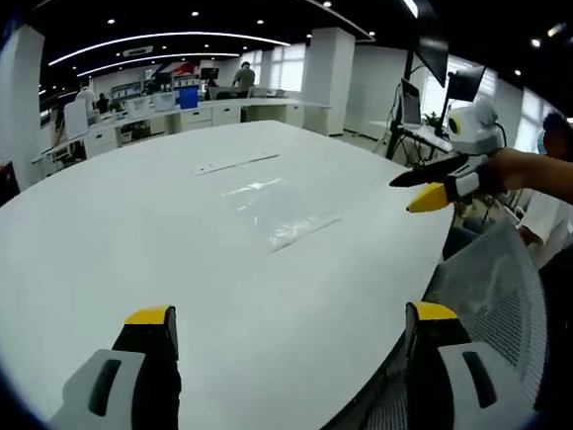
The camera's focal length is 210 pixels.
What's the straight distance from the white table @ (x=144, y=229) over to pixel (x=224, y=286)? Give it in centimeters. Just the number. 21.2
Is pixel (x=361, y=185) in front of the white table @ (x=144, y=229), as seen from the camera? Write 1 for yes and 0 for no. 0
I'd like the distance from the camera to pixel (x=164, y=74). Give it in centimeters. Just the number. 401.9
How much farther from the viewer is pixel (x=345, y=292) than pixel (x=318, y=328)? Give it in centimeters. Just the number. 4.8
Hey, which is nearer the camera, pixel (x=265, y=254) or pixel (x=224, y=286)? pixel (x=224, y=286)
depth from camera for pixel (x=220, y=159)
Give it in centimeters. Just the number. 64.3
